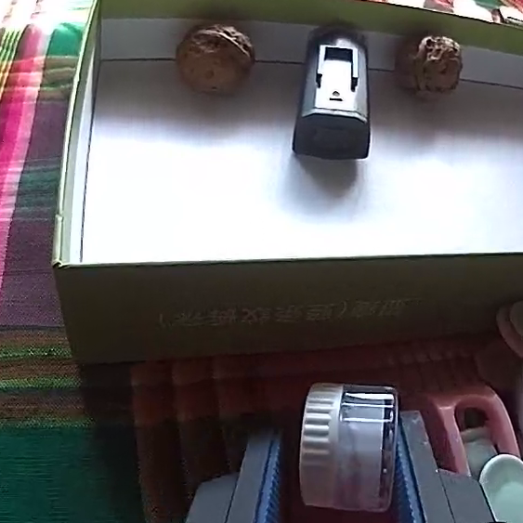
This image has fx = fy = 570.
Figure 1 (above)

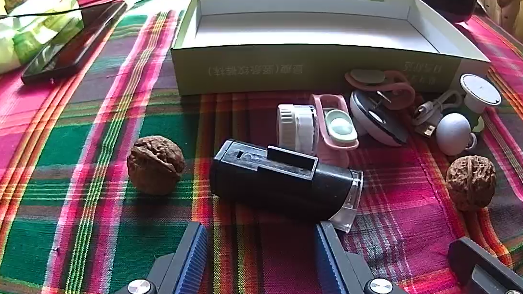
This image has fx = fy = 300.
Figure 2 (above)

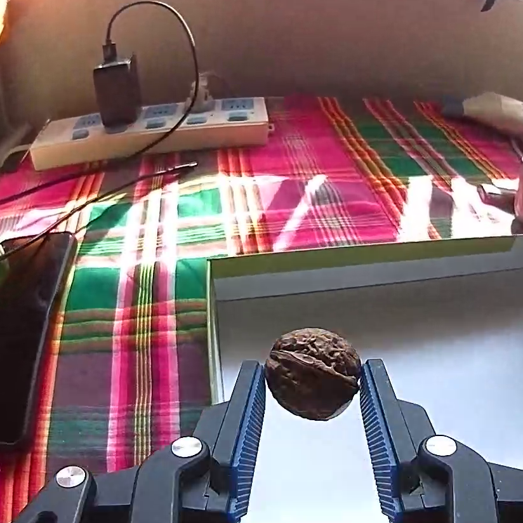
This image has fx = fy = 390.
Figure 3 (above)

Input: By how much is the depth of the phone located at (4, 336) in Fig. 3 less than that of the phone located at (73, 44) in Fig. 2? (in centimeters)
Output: 7.8 cm
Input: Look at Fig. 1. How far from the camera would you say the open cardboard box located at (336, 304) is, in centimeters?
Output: 13.2 cm
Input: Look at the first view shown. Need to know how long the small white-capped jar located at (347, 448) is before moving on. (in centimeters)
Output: 2.6 cm
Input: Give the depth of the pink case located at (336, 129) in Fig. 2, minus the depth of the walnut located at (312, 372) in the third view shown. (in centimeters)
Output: 3.0 cm
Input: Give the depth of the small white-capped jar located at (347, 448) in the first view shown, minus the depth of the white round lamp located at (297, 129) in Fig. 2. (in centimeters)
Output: -3.5 cm
